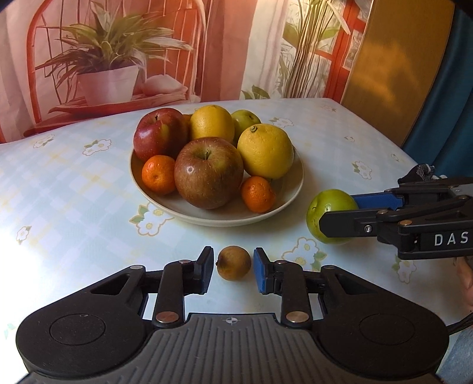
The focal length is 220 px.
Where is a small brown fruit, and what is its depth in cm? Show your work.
Position in the image: (233, 263)
Opposite edges: (226, 280), (241, 247)
Size in pixels = sqrt((241 - 226)^2 + (280 - 247)^2) = 36 px
Real size ≈ 2.7 cm
Distance = focal length * real size / size in pixels = 220 * 2.7 / 36 = 16.5 cm
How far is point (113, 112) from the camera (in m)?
0.429
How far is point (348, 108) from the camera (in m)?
0.671
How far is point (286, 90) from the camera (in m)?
0.578
